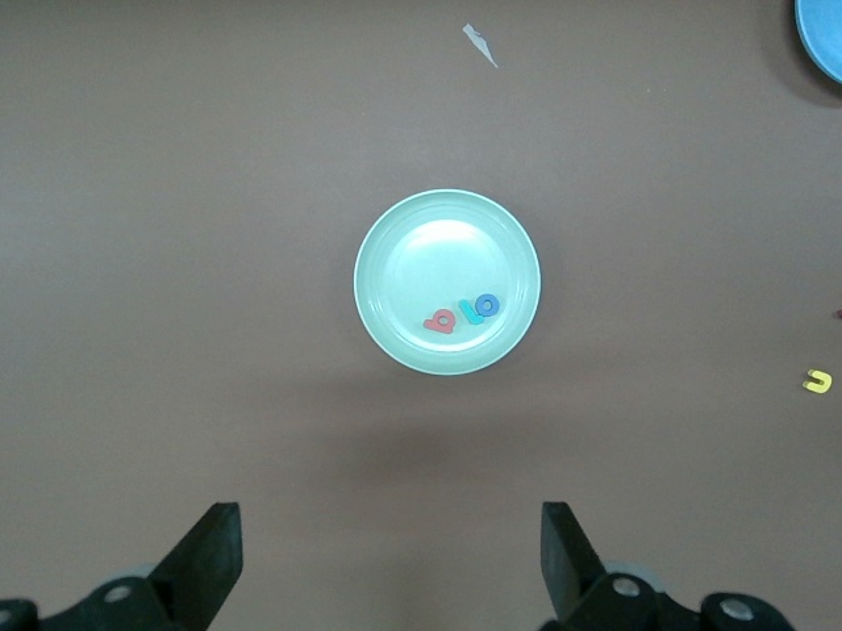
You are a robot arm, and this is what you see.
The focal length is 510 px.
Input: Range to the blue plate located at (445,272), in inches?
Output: 22 inches
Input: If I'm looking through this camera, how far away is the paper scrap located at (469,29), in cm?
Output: 53 centimetres
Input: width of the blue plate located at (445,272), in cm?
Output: 20 centimetres
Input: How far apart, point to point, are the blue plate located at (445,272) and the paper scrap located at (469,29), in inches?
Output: 10 inches
